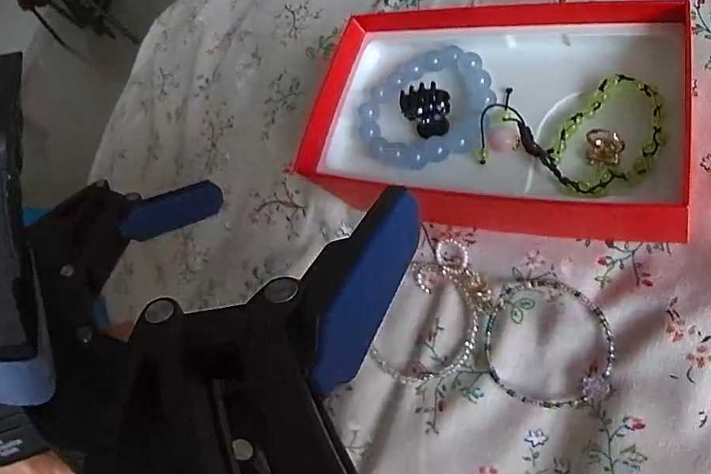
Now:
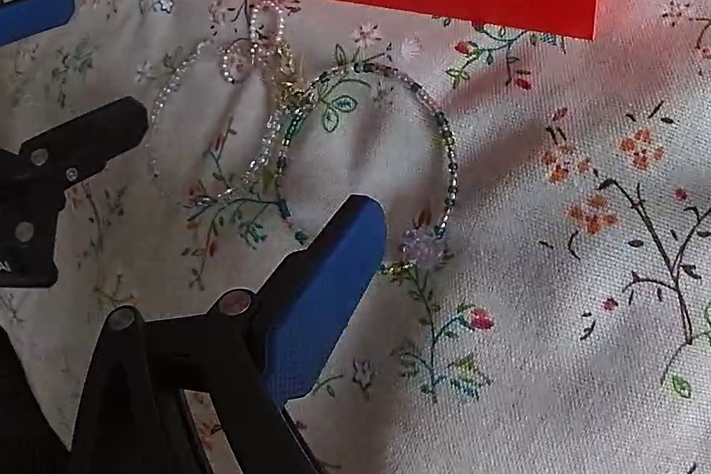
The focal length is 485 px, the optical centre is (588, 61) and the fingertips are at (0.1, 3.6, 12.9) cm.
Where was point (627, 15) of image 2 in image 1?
[709, 222]
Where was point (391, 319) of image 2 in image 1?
[578, 431]
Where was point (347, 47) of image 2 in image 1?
[521, 269]
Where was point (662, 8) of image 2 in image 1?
out of view
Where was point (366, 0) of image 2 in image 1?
[524, 231]
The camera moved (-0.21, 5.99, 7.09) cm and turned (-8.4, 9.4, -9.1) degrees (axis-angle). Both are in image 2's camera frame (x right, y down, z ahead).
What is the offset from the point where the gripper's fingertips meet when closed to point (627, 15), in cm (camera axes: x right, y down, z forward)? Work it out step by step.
Match in image 1: (709, 222)
Lens distortion: too large to triangulate
Depth by eye ~ 14.5 cm
Right of the camera = (x - centre x) * depth / focal length = (627 - 588) * 14.5 / 485 = 1.2 cm
Down from the camera = (y - centre y) * depth / focal length = (15 - 61) * 14.5 / 485 = -1.4 cm
From the fingertips = (right, down, depth) - fingertips = (1.2, -1.4, 14.5) - (0.1, 3.6, 12.9) = (1.1, -5.0, 1.6) cm
Between the fingers? no
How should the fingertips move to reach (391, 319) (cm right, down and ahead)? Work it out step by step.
Match in image 1: (578, 431)
Lens distortion: too large to triangulate
Depth by eye ~ 10.8 cm
Right of the camera ~ -5.2 cm
Down from the camera ~ 6.9 cm
From the fingertips = (right, down, depth) - fingertips = (-5.2, 6.9, 10.8) - (0.1, 3.6, 12.9) = (-5.3, 3.3, -2.1) cm
Between the fingers? no
